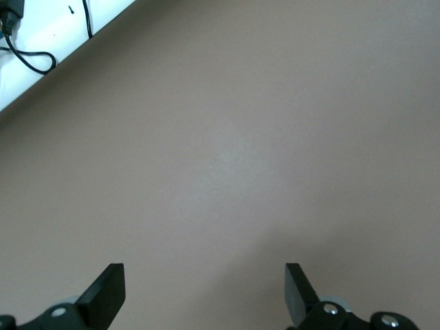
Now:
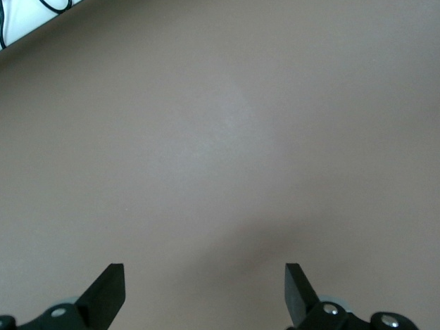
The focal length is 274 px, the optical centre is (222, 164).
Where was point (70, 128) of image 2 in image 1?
[61, 185]
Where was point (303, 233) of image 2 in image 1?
[326, 272]
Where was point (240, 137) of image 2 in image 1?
[238, 171]
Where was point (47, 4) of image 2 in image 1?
[33, 67]
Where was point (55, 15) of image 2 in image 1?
[42, 76]
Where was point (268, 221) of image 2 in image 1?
[283, 263]
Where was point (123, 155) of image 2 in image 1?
[116, 207]
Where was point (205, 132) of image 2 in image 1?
[200, 171]
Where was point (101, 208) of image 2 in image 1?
[98, 268]
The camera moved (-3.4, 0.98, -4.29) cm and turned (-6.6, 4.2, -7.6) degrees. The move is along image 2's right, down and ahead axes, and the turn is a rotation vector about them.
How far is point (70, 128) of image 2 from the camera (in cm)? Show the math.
In image 1: (61, 185)
Lens distortion: small
With the camera's turn undone = (61, 185) rotated by (6.6, -4.2, 7.6) degrees = (33, 130)
Disparity in x = 33 - 70 = -37 px
Pixels from centre = 33 - 222 = -189 px
Depth = (focal length × move right - pixels from centre × move ahead) / disparity = (274 × (-3.4) - (-189) × (-4.29)) / (-37) = (-931.6 - 810.81) / (-37) = -1742.41 / (-37) = 47.1 cm
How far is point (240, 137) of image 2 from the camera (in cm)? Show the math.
In image 1: (238, 171)
Lens distortion: small
With the camera's turn undone = (238, 171) rotated by (6.6, -4.2, 7.6) degrees = (219, 140)
Disparity in x = 219 - 240 = -21 px
Pixels from centre = 219 - 222 = -3 px
Depth = (focal length × move right - pixels from centre × move ahead) / disparity = (274 × (-3.4) - (-3) × (-4.29)) / (-21) = (-931.6 - 12.87) / (-21) = -944.47 / (-21) = 45.0 cm
